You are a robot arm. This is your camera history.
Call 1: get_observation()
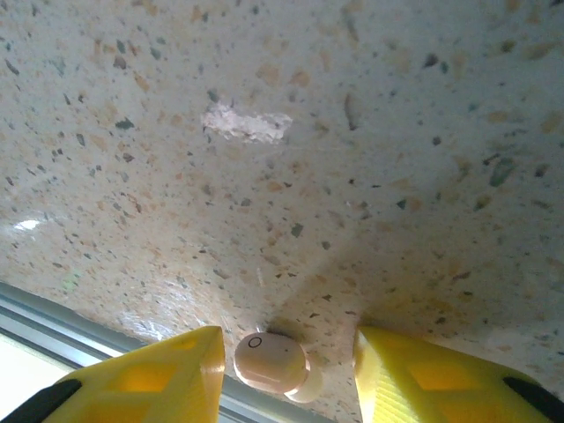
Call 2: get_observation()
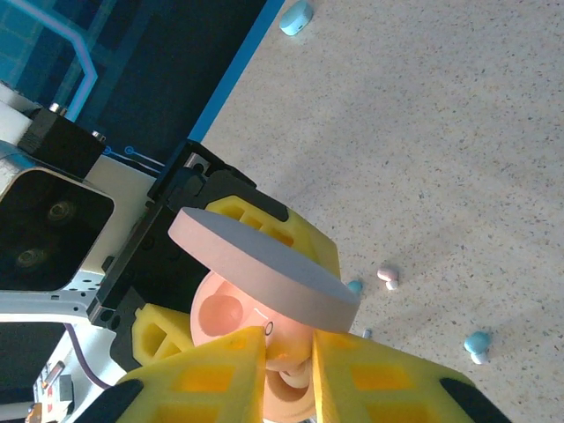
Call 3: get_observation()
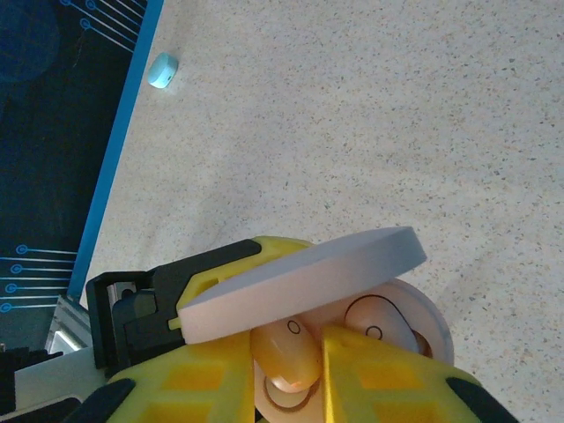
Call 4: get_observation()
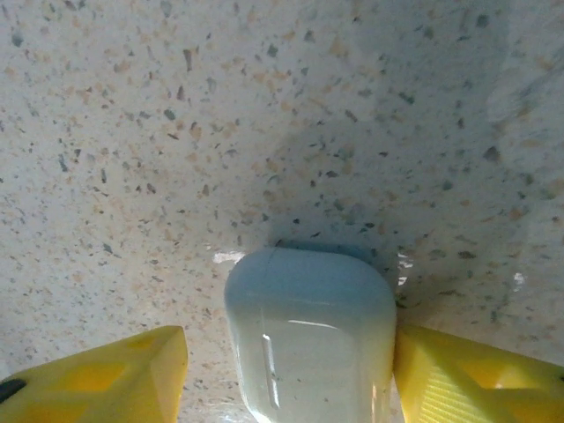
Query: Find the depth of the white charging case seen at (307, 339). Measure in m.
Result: About 0.086 metres.
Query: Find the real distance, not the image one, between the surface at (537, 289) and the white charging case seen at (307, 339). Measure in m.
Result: Roughly 0.055 metres in a straight line.
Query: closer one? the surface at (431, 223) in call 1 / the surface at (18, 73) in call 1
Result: It's the surface at (431, 223) in call 1.
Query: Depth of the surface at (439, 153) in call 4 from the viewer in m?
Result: Estimated at 0.074 metres.
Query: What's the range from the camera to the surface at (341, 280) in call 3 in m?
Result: Estimated at 0.063 metres.
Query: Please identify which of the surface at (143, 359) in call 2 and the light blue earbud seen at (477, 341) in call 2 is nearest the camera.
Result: The surface at (143, 359) in call 2 is nearer the lens.
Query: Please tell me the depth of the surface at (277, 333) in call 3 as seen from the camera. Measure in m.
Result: Its depth is about 0.085 metres.
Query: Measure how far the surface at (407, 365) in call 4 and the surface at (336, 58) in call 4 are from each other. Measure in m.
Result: Somewhere around 0.072 metres.
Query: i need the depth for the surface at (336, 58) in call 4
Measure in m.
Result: Roughly 0.072 metres.
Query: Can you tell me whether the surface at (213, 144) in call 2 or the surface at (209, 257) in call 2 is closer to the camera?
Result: Going with the surface at (209, 257) in call 2.
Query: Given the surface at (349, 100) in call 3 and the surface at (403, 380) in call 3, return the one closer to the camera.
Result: The surface at (403, 380) in call 3 sits closer.
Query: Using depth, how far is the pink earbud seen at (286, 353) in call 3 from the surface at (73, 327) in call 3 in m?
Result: I'd say 0.706 metres.
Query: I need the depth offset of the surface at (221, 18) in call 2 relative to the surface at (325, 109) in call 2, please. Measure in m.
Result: by 0.172 metres
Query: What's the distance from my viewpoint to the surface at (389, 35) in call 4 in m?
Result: Estimated at 0.068 metres.
